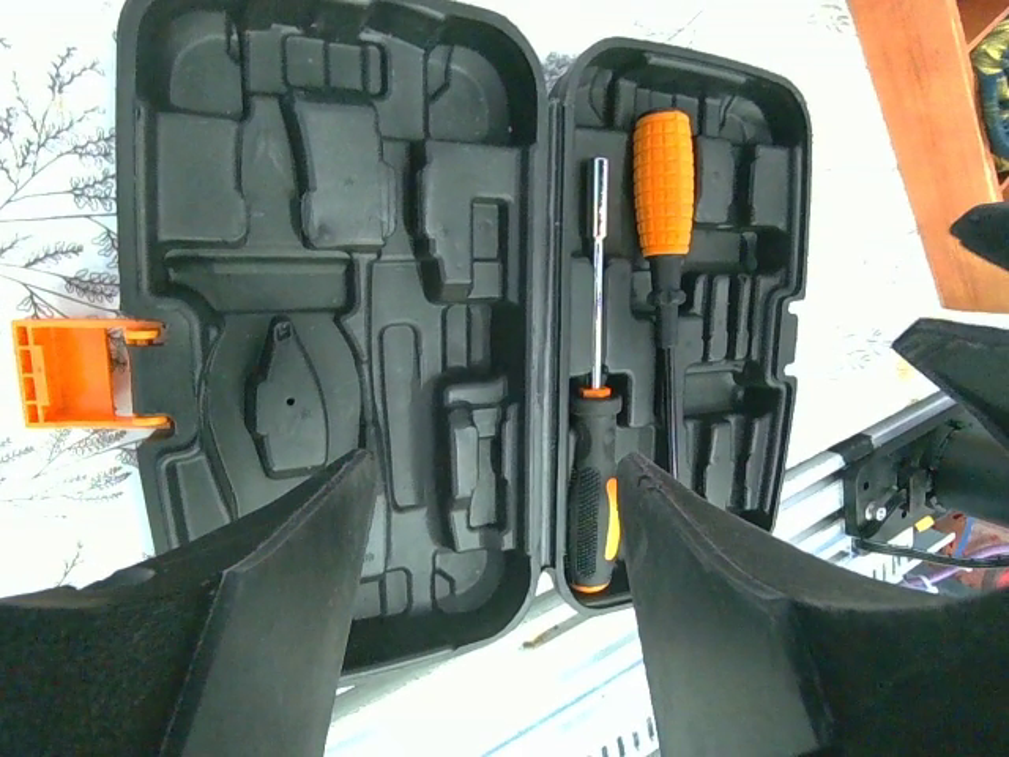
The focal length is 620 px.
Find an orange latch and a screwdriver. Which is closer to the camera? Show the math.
Orange latch: pixel (65, 358), depth ≈ 20.1 cm
Screwdriver: pixel (593, 524), depth ≈ 27.9 cm
Comparison: 20.1 < 27.9
Answer: orange latch
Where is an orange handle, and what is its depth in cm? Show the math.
Pixel: (664, 149)
Opposite edges: (664, 111), (664, 254)
Size in pixels = 254 − 111 = 143 px
Actual size ≈ 6.2 cm
Depth = focal length × actual size / size in pixels = 620 × 6.2 / 143 = 26.9 cm
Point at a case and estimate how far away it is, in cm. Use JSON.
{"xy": [355, 245], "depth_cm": 21.9}
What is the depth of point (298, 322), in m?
0.23
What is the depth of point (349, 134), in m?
0.21
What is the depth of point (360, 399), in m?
0.25
